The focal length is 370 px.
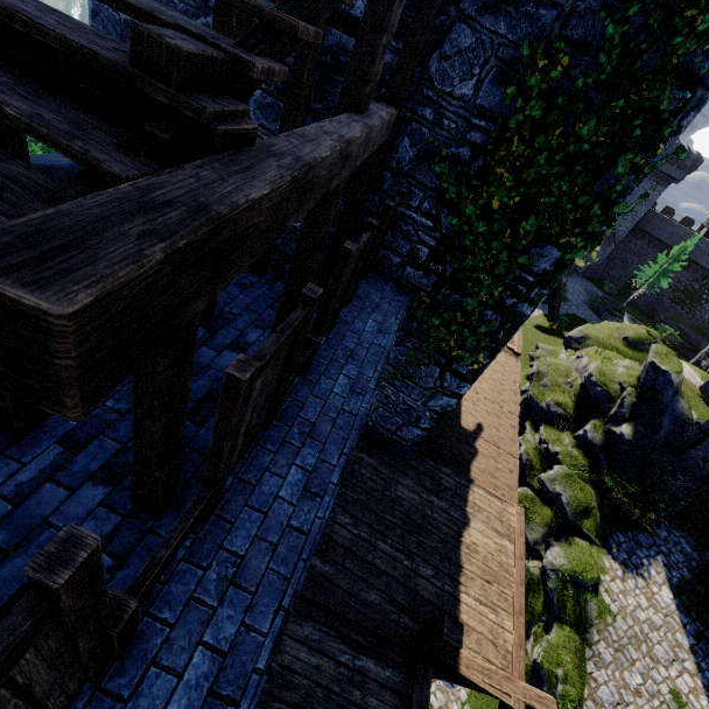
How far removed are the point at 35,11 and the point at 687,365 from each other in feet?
126

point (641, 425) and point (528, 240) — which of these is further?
point (641, 425)

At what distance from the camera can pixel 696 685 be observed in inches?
463

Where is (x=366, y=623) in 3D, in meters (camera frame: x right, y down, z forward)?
(0.22, 4.61, 6.50)

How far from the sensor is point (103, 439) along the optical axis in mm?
4214

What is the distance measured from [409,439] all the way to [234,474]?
6396mm

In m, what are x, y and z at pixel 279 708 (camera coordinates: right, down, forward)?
(-1.06, 5.04, 5.42)

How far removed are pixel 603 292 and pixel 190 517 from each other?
58347 millimetres

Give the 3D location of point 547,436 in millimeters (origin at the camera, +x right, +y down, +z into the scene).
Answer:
(9185, 3898, 17672)

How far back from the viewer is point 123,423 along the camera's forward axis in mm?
4421

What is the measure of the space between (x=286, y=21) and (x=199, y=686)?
3.79m

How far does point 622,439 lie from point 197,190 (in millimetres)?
19696

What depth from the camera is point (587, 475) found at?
16.0 m

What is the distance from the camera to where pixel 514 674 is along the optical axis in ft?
22.1

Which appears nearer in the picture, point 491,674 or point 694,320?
point 491,674

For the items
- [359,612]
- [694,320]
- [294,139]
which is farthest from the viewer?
[694,320]

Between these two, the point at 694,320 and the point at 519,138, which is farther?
the point at 694,320

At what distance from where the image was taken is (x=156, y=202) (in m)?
1.13

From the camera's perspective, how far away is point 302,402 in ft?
14.0

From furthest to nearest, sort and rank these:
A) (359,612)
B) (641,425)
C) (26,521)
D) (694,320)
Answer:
(694,320), (641,425), (359,612), (26,521)

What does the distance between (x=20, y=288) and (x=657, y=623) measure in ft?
62.1

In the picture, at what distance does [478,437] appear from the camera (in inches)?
437

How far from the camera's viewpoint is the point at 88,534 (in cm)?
128
